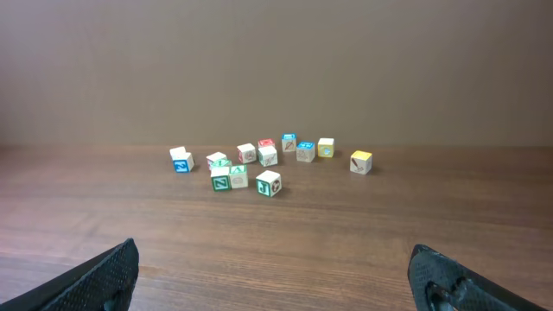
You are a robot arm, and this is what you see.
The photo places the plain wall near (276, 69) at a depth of 0.580m.
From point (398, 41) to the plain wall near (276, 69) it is 0.236m.
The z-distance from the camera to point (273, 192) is 0.464m.
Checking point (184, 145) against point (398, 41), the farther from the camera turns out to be point (184, 145).
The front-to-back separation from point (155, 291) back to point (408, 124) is 0.265m.
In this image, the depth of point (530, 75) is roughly 0.494m.
